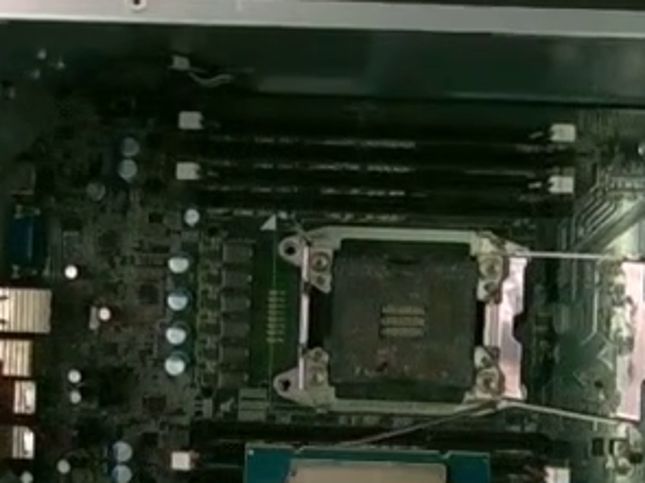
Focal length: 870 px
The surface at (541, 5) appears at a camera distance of 20.8 centimeters.
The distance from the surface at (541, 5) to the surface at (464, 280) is 16.3 centimeters.
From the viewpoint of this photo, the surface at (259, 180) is 35.7 centimeters away.
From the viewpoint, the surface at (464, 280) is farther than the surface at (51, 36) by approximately 12.1 centimeters.
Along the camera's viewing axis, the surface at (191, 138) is 34.9 centimeters out.
